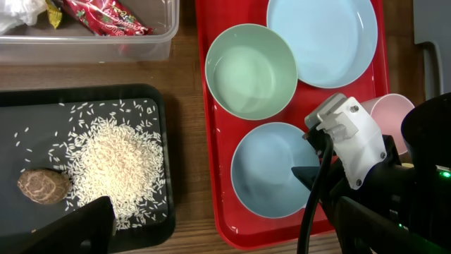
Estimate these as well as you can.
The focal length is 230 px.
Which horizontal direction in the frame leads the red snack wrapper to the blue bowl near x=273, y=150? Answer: right
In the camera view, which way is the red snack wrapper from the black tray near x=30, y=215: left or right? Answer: right
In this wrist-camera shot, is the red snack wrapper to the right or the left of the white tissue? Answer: right
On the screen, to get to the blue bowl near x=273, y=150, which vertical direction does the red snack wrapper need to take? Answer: down
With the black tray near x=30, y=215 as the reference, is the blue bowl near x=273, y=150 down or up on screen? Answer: up
